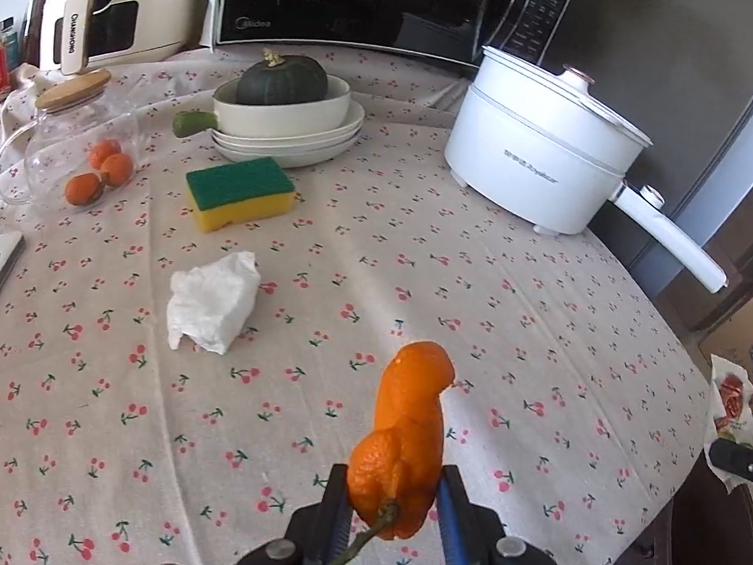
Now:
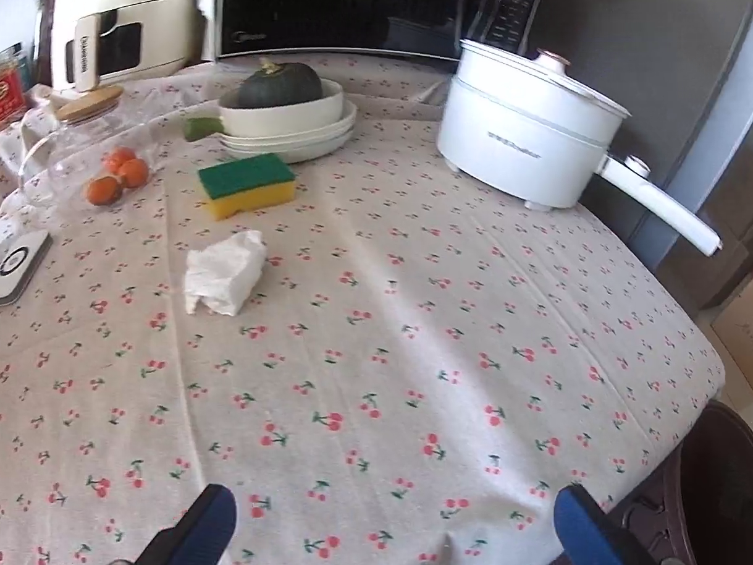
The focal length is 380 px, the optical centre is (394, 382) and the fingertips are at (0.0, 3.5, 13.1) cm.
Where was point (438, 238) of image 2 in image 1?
[448, 268]
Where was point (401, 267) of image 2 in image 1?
[408, 304]
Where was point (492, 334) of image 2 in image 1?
[503, 386]
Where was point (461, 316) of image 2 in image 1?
[472, 365]
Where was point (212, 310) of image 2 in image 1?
[199, 346]
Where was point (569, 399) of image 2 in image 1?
[576, 458]
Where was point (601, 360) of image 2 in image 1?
[608, 411]
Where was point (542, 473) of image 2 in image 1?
[547, 540]
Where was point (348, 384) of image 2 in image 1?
[350, 442]
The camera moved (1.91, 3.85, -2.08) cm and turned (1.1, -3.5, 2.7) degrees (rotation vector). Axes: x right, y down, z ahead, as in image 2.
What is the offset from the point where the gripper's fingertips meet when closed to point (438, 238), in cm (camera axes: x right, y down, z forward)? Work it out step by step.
Same point in image 1: (448, 268)
Lens distortion: too large to triangulate
Estimated depth ≈ 33.1 cm
Right of the camera ≈ 4.1 cm
Down from the camera ≈ -13.3 cm
From the fingertips = (right, down, depth) − fingertips = (4.1, -13.3, 33.1) − (0.0, 3.5, 13.1) = (4.1, -16.8, 20.0) cm
Between the fingers? no
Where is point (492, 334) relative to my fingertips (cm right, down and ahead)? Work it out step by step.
Same point in image 1: (503, 386)
Lens distortion: small
Corrected for the turn = (503, 386) rotated by (-1.1, 3.5, -2.7) degrees = (529, 388)
Shift in y = 388 − 334 = 54 px
Pixels from centre = 388 − 382 = 6 px
Depth = (focal length × move down − pixels from centre × move ahead) ÷ shift = (380 × 3.85 − 6 × (-2.08)) ÷ 54 = (1463 − (-12.48)) ÷ 54 = 1475.48 ÷ 54 = 27.3 cm
Right of the camera ≈ 7.2 cm
Down from the camera ≈ -3.5 cm
From the fingertips = (right, down, depth) − fingertips = (7.2, -3.5, 27.3) − (0.0, 3.5, 13.1) = (7.2, -7.0, 14.2) cm
Between the fingers? no
